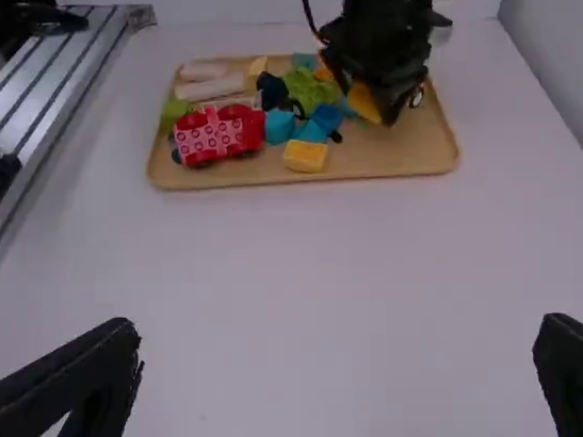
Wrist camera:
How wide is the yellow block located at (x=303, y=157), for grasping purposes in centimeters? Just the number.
4.8
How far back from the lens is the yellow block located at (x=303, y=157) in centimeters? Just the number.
48.9
